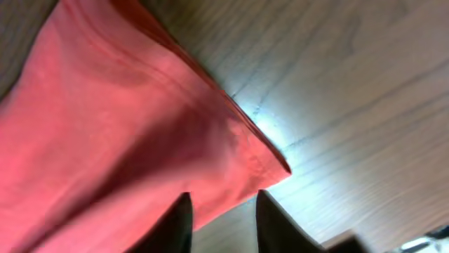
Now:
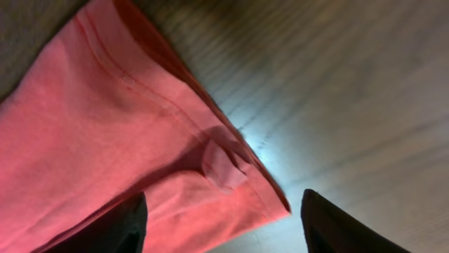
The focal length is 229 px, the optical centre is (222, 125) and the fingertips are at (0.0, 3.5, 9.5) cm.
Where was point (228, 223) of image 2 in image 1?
[233, 189]
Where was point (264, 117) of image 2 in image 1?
[256, 82]
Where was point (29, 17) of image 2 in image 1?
[22, 5]
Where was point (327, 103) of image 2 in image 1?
[318, 62]
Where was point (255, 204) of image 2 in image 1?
[255, 168]
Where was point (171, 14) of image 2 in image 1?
out of view
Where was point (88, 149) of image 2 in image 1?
[92, 125]
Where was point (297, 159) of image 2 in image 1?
[294, 121]
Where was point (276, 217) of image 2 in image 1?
[278, 179]
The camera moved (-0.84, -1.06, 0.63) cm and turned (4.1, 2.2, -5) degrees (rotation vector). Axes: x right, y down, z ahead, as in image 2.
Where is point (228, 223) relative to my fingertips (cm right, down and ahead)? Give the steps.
In image 1: (233, 189)
Lens distortion: small
With the camera's turn undone = (233, 189) rotated by (-4.1, -2.2, 5) degrees = (218, 207)
Disparity in y = 207 - 223 = -16 px
Pixels from centre = 207 - 125 = 82 px
Depth = (focal length * move down - pixels from centre * move ahead) / disparity = (229 * (-1.06) - 82 * 0.63) / (-16) = (-242.74 - 51.66) / (-16) = -294.4 / (-16) = 18.4 cm
Right of the camera = (x - centre x) * depth / focal length = (228 - 222) * 18.4 / 229 = 0.5 cm
Down from the camera = (y - centre y) * depth / focal length = (223 - 125) * 18.4 / 229 = 7.9 cm
Offset = (right, down, depth) - fingertips = (0.5, 7.9, 18.4) - (0.0, 3.5, 9.5) = (0.5, 4.4, 8.9) cm
If I closed now, would that point be between the fingertips? no
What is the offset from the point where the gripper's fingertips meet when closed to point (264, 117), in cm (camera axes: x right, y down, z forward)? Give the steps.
In image 1: (256, 82)
Lens distortion: small
With the camera's turn undone = (256, 82) rotated by (-4.1, -2.2, 5) degrees = (250, 102)
Disparity in y = 102 - 117 = -15 px
Pixels from centre = 102 - 125 = -23 px
Depth = (focal length * move down - pixels from centre * move ahead) / disparity = (229 * (-1.06) - (-23) * 0.63) / (-15) = (-242.74 - (-14.49)) / (-15) = -228.25 / (-15) = 15.2 cm
Right of the camera = (x - centre x) * depth / focal length = (264 - 222) * 15.2 / 229 = 2.8 cm
Down from the camera = (y - centre y) * depth / focal length = (117 - 125) * 15.2 / 229 = -0.5 cm
Offset = (right, down, depth) - fingertips = (2.8, -0.5, 15.2) - (0.0, 3.5, 9.5) = (2.8, -4.0, 5.7) cm
If I closed now, would that point be between the fingertips? no
